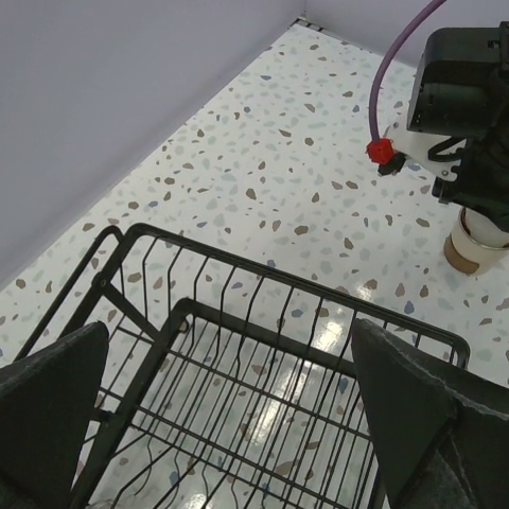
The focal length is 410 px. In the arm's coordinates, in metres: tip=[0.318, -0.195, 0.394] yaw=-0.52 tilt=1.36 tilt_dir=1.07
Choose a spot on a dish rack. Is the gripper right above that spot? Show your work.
Dish rack: pixel (228, 407)
Where the gripper would land: (282, 441)
Gap right in the picture ≈ -0.064 m
Gap up in the picture ≈ 0.039 m
Picture right, in the arm's axes = (cos(yaw), sin(yaw)) = (cos(-0.52), sin(-0.52)) = (0.868, -0.497)
Picture up, in the arm's axes = (-sin(yaw), cos(yaw)) = (0.497, 0.868)
Move = gap right × picture right + gap up × picture up = -0.064 × (0.868, -0.497) + 0.039 × (0.497, 0.868) = (-0.036, 0.066) m
Target = tip + move = (0.318, -0.195) + (-0.036, 0.066) = (0.282, -0.129) m
Length of the move = √((-0.036)² + 0.066²) = 0.075 m
Lined up (within 0.02 m)? 0.075 ≥ 0.02, so no
